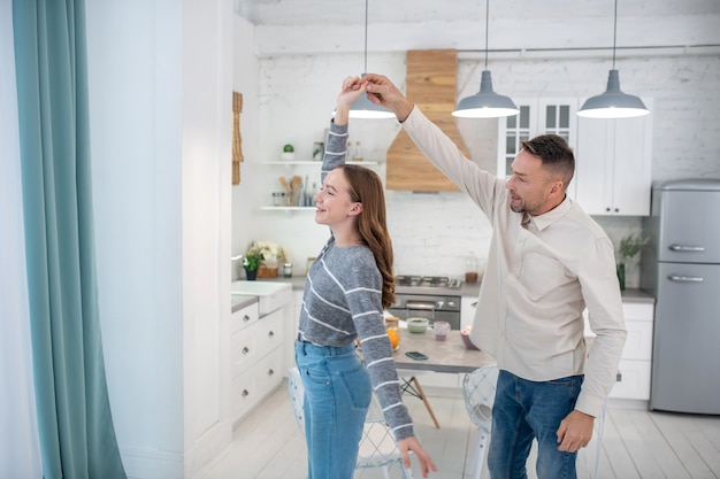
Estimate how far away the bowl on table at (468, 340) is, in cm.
370.9
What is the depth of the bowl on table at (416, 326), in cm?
397.9
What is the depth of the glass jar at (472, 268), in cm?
609.0
